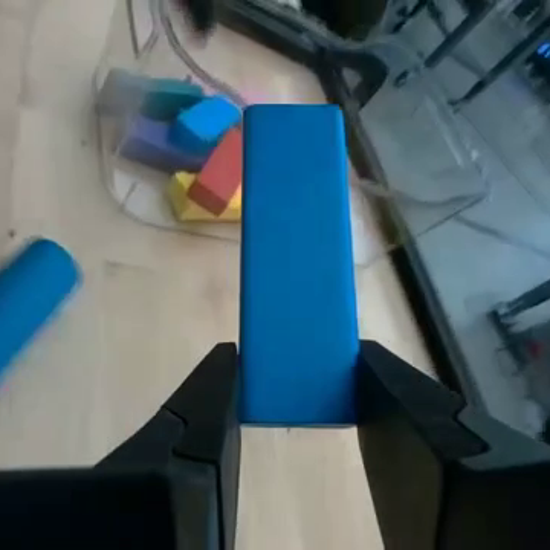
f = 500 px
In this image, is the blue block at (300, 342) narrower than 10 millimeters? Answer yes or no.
No.
